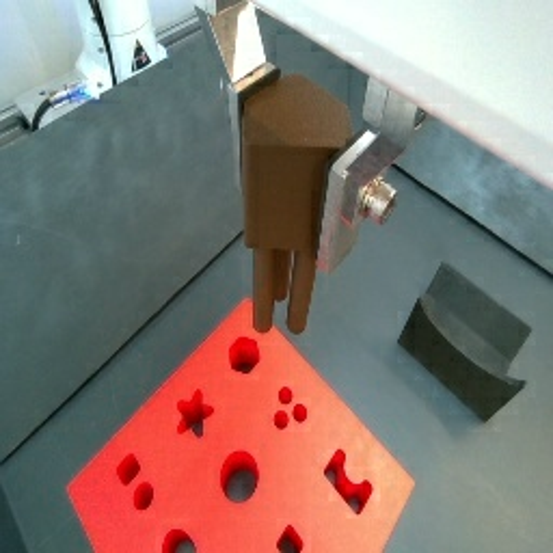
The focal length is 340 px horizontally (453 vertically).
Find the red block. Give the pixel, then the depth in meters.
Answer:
[238, 459], 0.337 meters

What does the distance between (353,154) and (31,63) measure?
703 mm

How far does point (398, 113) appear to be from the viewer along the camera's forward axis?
0.315ft

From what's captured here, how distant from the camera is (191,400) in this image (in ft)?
1.145

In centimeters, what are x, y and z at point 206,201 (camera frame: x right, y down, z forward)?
(-9.1, -8.3, 48.4)

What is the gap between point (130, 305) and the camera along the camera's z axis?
0.428 meters

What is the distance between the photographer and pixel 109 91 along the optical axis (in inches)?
16.07

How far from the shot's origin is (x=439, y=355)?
397mm

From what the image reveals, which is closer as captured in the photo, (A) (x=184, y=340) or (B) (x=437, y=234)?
(A) (x=184, y=340)

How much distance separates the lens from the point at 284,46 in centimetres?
50.5

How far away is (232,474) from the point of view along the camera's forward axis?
1.149 ft

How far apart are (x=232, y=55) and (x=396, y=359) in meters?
0.376

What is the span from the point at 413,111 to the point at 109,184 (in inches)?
15.74

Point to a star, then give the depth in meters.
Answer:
(193, 411), 0.359 meters

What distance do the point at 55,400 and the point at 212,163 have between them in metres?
0.300

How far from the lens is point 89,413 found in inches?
15.27

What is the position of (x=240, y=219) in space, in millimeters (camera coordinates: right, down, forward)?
(-45, -68, 518)

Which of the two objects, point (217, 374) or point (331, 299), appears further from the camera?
point (331, 299)

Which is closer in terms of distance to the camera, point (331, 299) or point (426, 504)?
point (426, 504)
